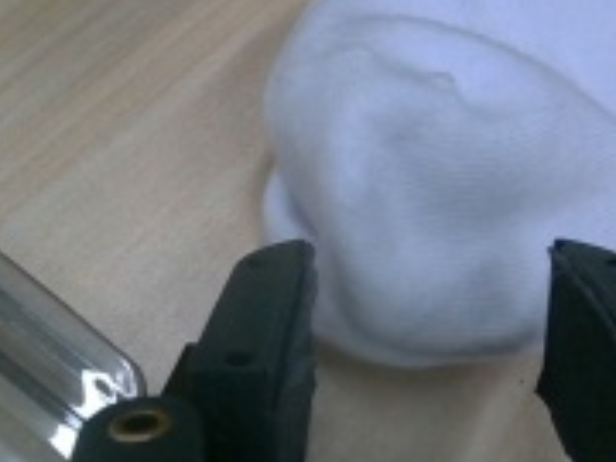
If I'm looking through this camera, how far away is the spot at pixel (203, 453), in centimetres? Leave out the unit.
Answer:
6.5
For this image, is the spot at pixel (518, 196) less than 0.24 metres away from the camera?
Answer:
Yes
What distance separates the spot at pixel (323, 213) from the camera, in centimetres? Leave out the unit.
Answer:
9.8
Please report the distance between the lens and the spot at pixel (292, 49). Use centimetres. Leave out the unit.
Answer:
11.4
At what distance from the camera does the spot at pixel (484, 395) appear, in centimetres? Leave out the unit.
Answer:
11.7
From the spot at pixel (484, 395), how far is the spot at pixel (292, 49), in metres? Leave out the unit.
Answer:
0.062
